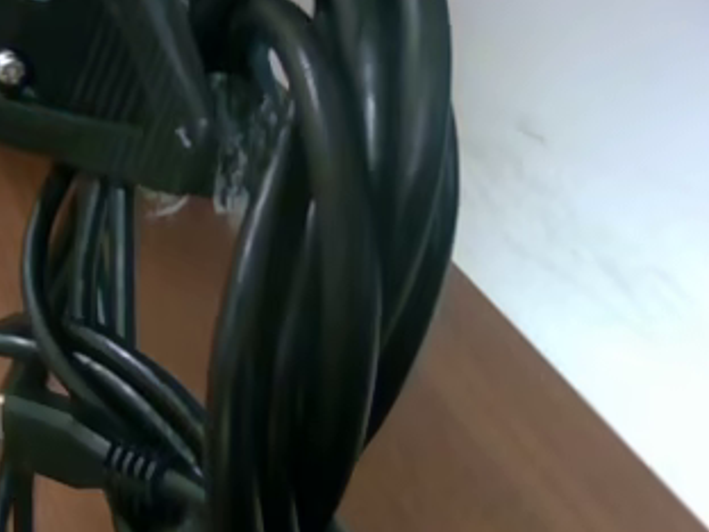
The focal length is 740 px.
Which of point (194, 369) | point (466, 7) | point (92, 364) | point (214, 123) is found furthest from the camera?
point (466, 7)

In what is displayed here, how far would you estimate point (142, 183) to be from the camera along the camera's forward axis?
0.132m

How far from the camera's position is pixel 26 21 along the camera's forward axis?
0.148m

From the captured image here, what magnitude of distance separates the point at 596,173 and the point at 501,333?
182mm

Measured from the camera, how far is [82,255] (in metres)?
0.150

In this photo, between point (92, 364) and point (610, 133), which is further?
point (610, 133)

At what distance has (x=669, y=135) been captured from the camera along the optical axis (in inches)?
24.94

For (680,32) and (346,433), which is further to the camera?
(680,32)

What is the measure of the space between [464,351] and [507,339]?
64 millimetres

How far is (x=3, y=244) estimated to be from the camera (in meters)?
0.616

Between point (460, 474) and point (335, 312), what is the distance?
542 millimetres

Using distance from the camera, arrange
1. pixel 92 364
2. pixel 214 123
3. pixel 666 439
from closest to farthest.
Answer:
pixel 214 123 → pixel 92 364 → pixel 666 439

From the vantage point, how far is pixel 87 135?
0.460 feet

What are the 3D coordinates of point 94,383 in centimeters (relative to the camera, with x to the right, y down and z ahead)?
(-5.3, 2.4, 14.6)

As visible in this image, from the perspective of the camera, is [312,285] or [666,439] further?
[666,439]

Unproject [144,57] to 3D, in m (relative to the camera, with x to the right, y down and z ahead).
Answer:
(-0.037, -0.037, 0.128)

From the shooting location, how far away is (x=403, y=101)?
0.094m

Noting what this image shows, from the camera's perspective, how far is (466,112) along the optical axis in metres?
0.798

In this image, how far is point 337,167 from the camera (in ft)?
0.283

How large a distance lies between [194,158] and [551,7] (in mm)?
657

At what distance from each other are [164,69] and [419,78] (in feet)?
0.169

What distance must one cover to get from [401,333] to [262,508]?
2.7 centimetres

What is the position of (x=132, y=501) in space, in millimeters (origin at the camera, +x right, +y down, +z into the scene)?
(-45, 47, 143)
